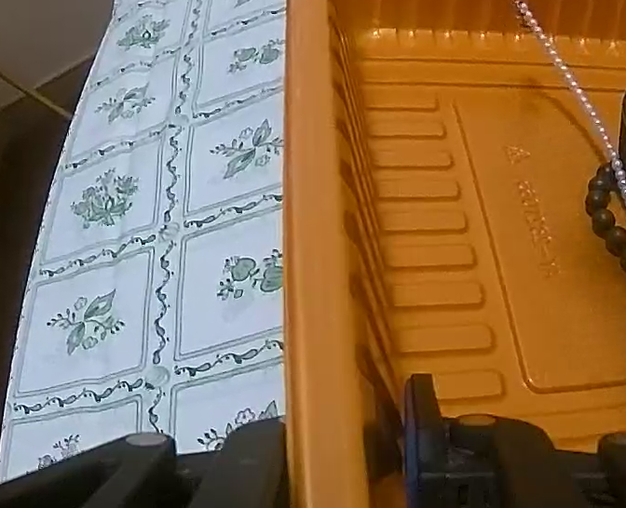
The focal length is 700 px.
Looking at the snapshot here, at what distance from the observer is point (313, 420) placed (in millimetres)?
109

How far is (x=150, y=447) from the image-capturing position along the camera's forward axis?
0.301ft

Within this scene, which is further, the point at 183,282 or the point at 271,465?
the point at 183,282

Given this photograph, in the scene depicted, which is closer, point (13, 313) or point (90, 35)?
point (13, 313)

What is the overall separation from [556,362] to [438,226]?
0.055 meters

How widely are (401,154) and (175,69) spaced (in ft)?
0.902

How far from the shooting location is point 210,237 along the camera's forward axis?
34.7cm

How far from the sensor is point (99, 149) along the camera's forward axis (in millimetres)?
432

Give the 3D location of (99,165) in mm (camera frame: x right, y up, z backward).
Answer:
(-136, 55, -423)

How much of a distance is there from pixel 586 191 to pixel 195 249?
0.198 meters

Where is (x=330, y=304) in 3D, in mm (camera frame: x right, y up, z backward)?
(3, -9, -122)

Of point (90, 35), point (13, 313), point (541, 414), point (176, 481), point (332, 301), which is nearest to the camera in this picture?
point (176, 481)

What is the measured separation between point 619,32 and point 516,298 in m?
0.155

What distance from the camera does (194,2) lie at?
0.509 m

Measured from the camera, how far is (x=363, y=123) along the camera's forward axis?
0.767 feet

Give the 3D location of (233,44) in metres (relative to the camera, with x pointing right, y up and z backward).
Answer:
(-0.055, 0.139, -0.448)

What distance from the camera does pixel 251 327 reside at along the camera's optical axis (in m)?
0.303

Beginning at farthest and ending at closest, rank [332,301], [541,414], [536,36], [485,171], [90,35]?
[90,35] → [536,36] → [485,171] → [541,414] → [332,301]

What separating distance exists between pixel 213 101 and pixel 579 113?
239 millimetres

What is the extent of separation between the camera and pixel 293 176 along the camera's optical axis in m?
0.141

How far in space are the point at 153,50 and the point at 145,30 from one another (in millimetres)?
34

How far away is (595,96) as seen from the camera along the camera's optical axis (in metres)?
0.249

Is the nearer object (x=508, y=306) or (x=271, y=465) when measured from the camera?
(x=271, y=465)
